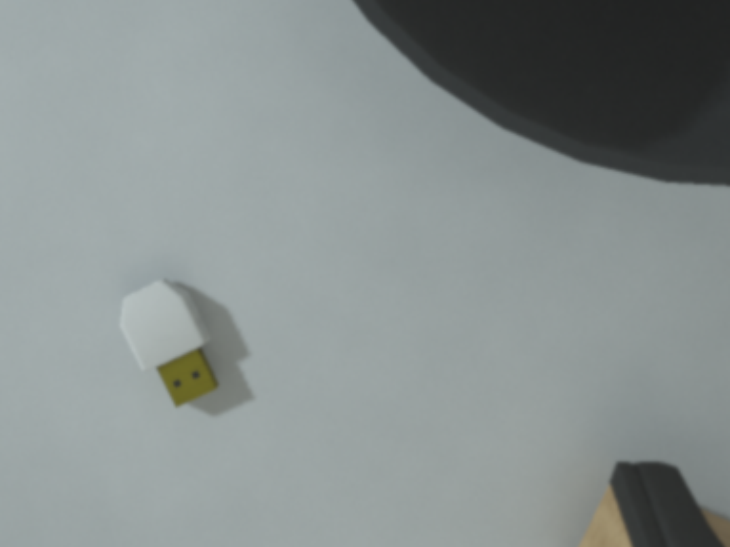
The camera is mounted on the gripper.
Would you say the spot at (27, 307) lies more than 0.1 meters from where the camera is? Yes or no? Yes
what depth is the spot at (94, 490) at It's roughly 0.219 meters from the lens.
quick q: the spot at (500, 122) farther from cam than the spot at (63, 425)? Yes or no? No
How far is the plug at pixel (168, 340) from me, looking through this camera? It's roughly 0.206 meters from the lens.
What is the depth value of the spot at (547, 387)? I'd estimate 0.217 meters.
